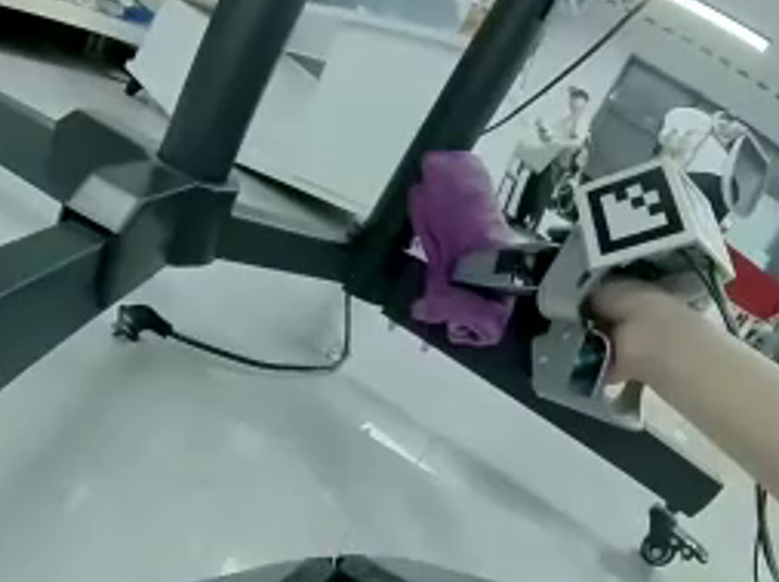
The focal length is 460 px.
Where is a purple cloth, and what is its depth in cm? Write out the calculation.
Location: (451, 207)
Edges: (463, 152), (463, 343)
Size in the image = 343 − 152 = 191 px
Physical size ≈ 15.9 cm
Depth = focal length × physical size ÷ size in the image = 460 × 15.9 ÷ 191 = 38.3 cm
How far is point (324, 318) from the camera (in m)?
0.537
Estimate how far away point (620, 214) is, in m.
0.249
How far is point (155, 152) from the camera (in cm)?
28.7
